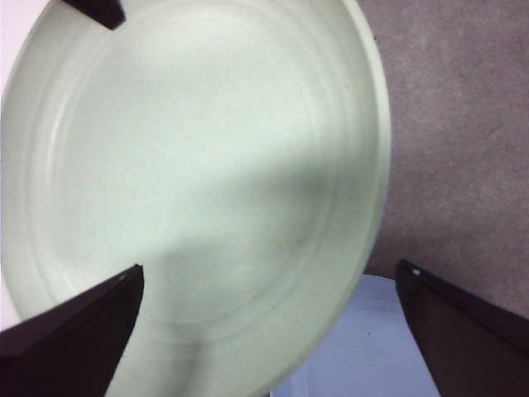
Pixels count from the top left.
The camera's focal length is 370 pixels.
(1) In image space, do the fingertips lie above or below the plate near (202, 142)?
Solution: In the image, the fingertips are below the plate near (202, 142).
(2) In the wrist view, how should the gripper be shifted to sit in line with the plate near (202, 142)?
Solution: To face the plate near (202, 142) head-on, the hand should translate 2.9 cm to the left and 3.8 cm up.
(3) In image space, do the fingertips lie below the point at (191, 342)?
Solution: No.
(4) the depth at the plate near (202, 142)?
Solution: The distance between the lens and the plate near (202, 142) is 16.3 cm.
